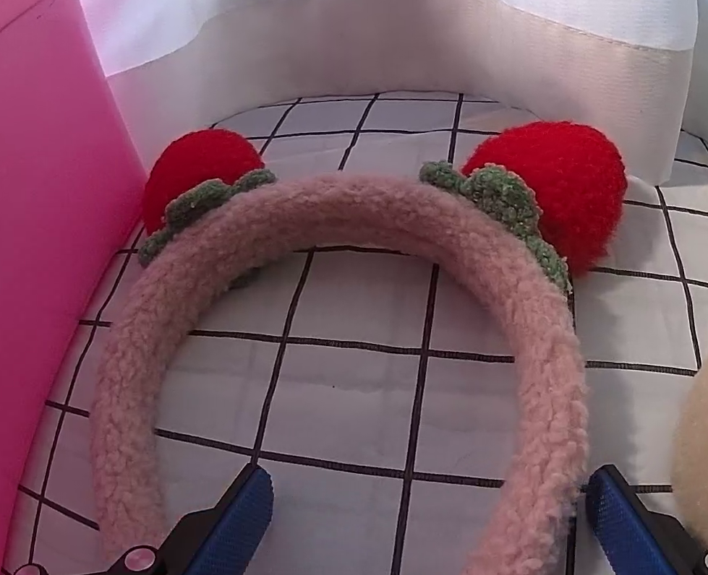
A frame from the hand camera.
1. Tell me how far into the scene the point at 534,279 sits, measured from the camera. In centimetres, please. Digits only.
11.0
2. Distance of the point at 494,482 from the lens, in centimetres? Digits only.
10.9
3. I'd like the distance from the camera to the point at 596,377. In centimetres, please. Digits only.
12.0
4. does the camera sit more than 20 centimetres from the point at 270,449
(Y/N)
N.
